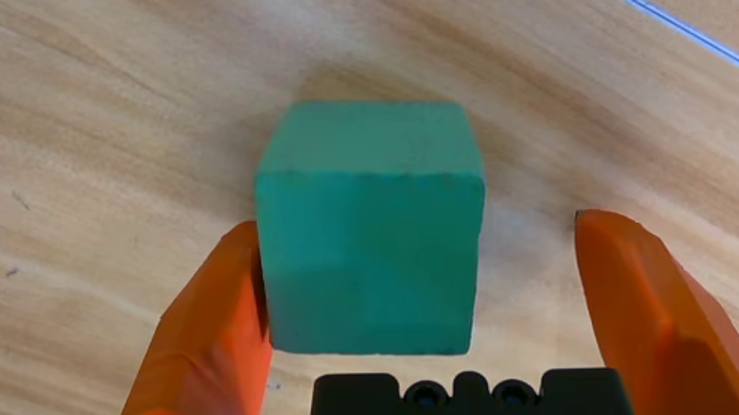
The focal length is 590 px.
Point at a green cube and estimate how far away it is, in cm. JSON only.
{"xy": [370, 224], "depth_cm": 10.6}
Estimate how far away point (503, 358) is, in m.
0.172
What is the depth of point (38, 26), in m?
0.129
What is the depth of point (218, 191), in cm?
14.7
